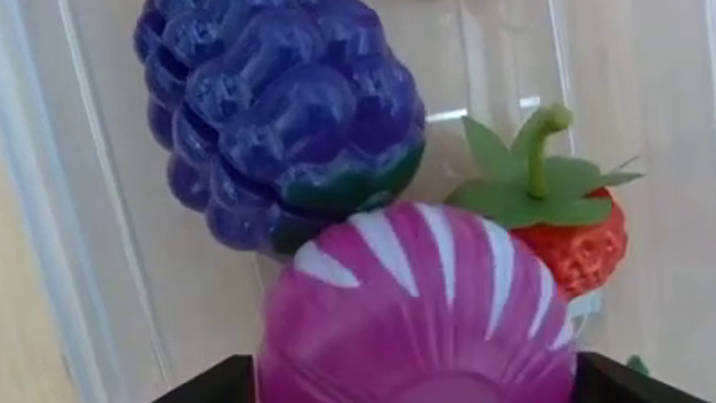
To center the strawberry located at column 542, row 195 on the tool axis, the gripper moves 27 millimeters right and 30 millimeters up.
